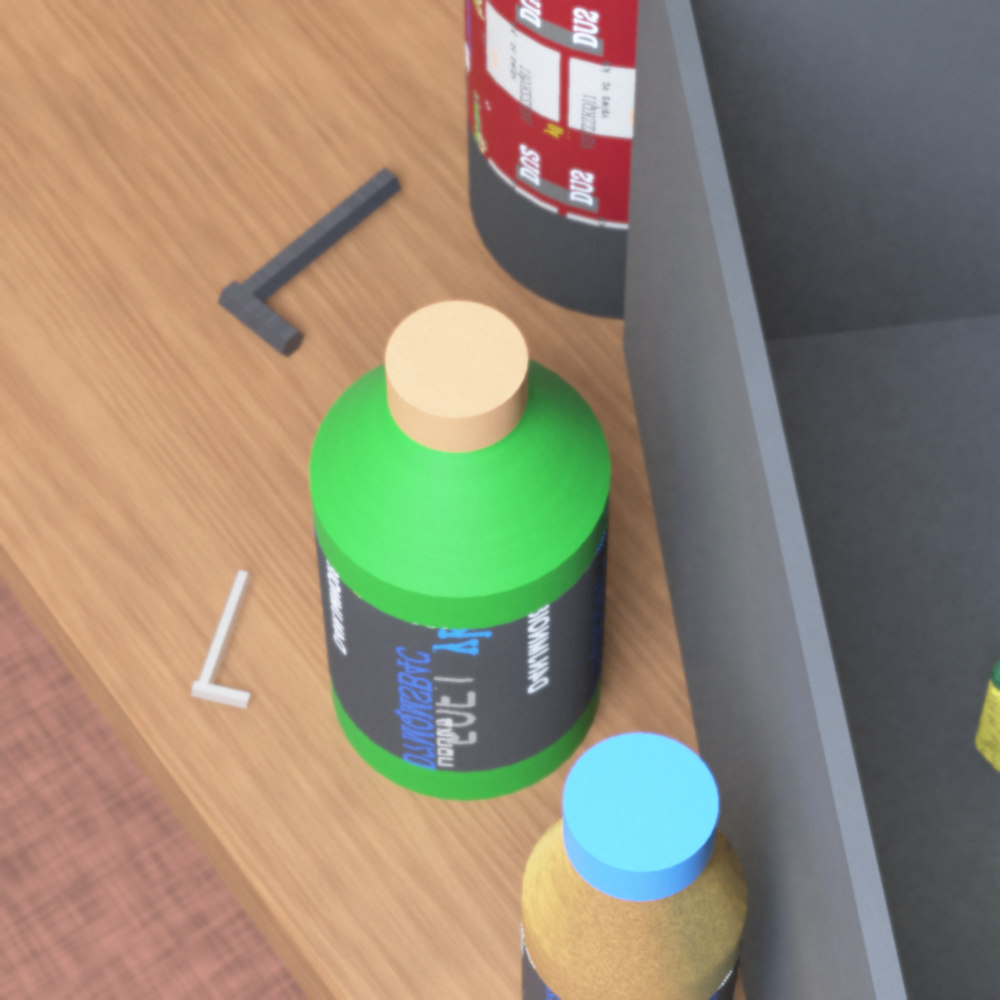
Looking at the bottle at (634,883) and the hex key at (220,648), what sits nearer the lens is the bottle.
The z-distance from the camera to the spot at pixel (968,277) is 83 cm.
The z-distance from the camera to the spot at pixel (769,446) is 62 cm.
The estimated depth of the spot at pixel (173,473) from the camera is 82 cm.
In the comparison between the spot at pixel (846,768) and the spot at pixel (907,621), the closer to the camera is the spot at pixel (846,768).
The distance from the camera to the spot at pixel (754,359) is 63 cm.
In this image, the depth of the spot at pixel (311,558) is roughly 81 cm.
